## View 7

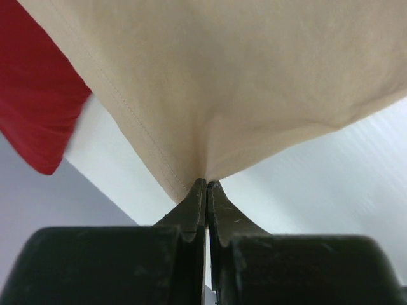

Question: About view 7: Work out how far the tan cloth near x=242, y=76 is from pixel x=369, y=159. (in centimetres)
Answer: 10.2cm

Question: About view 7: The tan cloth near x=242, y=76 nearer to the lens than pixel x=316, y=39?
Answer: No

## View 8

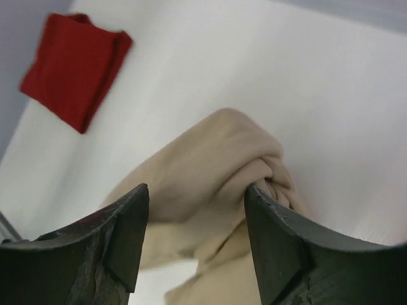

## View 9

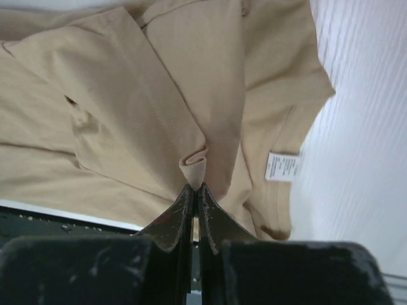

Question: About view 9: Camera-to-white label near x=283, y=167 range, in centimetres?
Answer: 25.0cm

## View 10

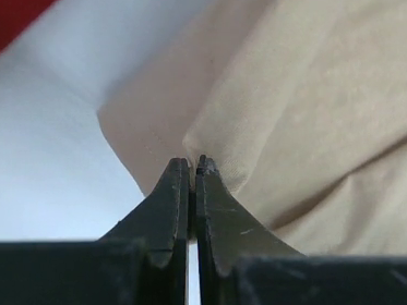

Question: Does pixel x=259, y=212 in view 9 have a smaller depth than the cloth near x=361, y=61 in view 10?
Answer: No

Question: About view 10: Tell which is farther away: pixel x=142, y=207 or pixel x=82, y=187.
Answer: Pixel x=82, y=187

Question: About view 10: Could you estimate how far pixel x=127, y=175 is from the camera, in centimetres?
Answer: 24.1cm

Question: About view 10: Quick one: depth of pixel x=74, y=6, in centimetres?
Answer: 19.0cm

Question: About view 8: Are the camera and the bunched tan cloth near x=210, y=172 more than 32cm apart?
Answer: No

